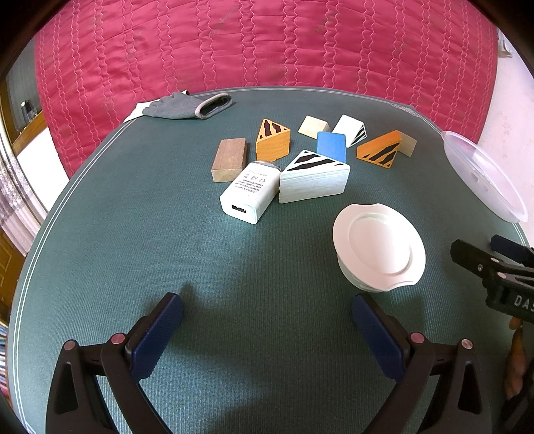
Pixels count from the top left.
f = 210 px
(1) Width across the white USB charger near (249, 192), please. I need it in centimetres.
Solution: 3.1
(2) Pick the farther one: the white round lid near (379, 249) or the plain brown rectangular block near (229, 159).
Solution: plain brown rectangular block
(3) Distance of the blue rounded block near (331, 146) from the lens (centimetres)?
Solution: 18.4
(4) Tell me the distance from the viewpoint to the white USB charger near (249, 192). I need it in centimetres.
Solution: 13.9
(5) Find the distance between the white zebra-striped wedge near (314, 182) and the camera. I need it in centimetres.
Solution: 14.9
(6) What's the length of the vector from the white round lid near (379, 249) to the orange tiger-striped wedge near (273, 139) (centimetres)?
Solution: 13.1
